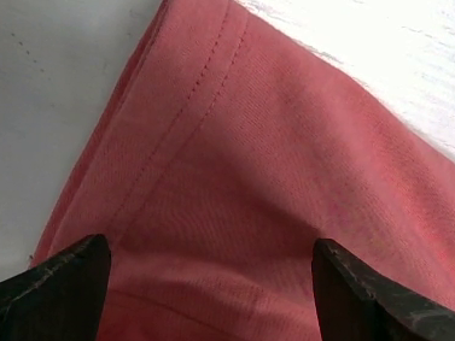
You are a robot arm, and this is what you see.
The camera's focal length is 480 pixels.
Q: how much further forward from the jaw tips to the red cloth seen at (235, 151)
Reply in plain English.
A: For the fingertips to be even with the red cloth seen at (235, 151), the arm must advance 2.1 centimeters.
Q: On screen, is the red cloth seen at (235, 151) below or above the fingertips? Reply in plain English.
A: In the 2D image, the red cloth seen at (235, 151) is above the fingertips.
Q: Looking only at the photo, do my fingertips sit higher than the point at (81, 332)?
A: Yes.
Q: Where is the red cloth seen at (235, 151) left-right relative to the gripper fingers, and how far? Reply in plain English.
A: Measured sideways from the fingers, the position of the red cloth seen at (235, 151) is 0.9 centimeters to the right.
